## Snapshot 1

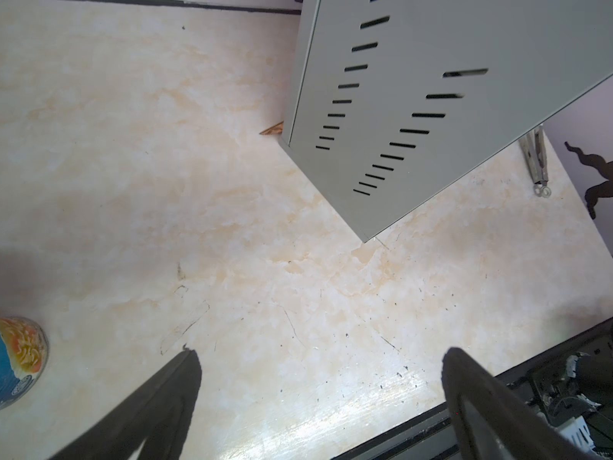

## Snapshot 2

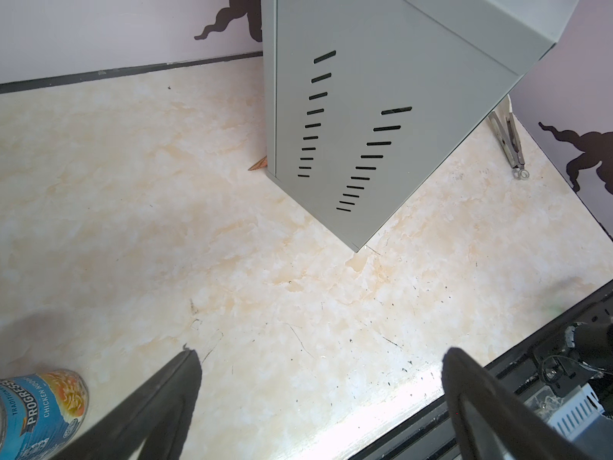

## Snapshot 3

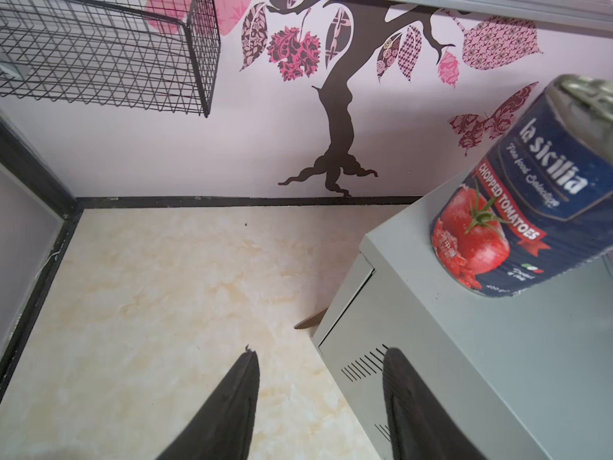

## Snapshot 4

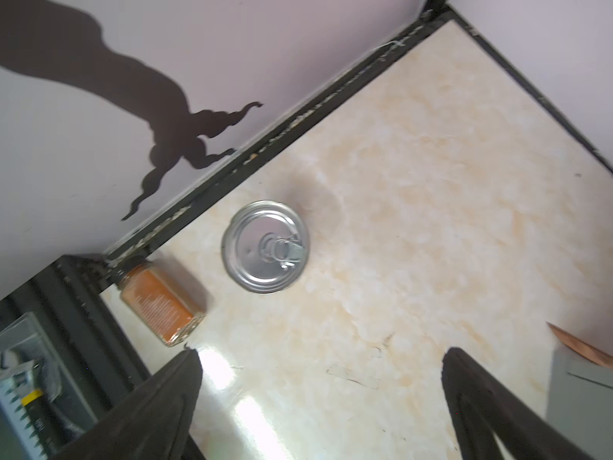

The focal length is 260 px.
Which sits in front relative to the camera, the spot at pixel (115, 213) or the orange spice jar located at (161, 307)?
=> the orange spice jar located at (161, 307)
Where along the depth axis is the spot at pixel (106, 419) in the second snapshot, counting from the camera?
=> around 2.7 inches
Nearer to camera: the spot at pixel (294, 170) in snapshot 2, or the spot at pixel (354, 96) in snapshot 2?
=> the spot at pixel (354, 96) in snapshot 2
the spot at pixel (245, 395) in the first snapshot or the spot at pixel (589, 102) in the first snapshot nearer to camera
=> the spot at pixel (245, 395) in the first snapshot
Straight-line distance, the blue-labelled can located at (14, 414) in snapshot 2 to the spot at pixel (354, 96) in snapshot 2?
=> around 15.9 inches
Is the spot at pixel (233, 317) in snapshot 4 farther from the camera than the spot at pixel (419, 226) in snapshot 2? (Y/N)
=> N
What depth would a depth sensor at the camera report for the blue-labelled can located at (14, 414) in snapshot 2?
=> around 9.9 inches
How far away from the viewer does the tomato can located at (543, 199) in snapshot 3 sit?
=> around 4.4 inches
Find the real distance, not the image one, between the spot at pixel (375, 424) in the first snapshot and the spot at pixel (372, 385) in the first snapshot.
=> around 1.7 inches
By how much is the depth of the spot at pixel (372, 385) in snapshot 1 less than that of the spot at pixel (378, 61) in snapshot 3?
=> 2.9 inches
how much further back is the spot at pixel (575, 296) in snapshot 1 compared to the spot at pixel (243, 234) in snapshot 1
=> around 3.5 inches
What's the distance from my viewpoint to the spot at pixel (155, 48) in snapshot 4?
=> around 9.1 inches
